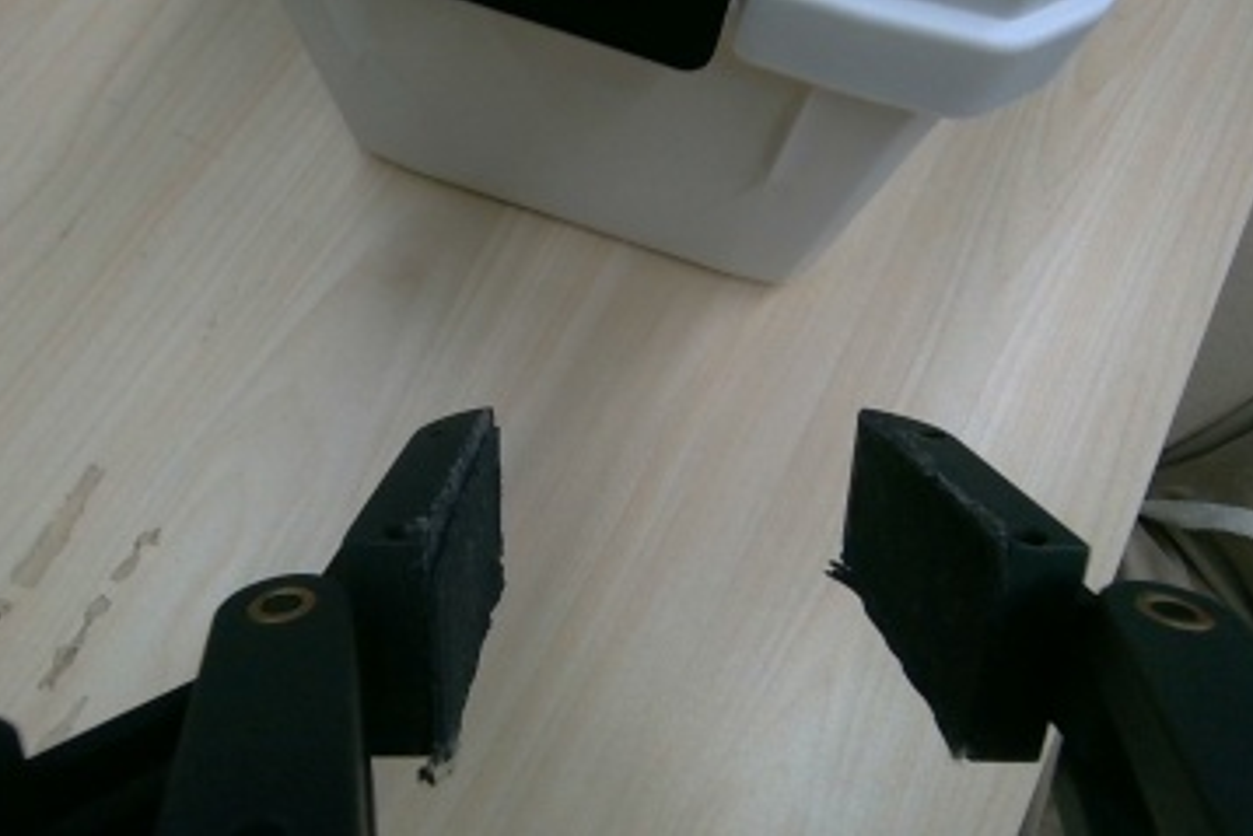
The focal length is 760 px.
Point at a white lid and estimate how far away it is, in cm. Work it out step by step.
Position in the image: (946, 57)
Endpoints: (740, 55), (1069, 55)
Size in the image = 1069 − 740 = 329 px
Actual size ≈ 5.2 cm
Depth = focal length × actual size / size in the image = 760 × 5.2 / 329 = 12.0 cm
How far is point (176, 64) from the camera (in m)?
0.259
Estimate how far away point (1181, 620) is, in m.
0.065
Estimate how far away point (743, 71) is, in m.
0.145
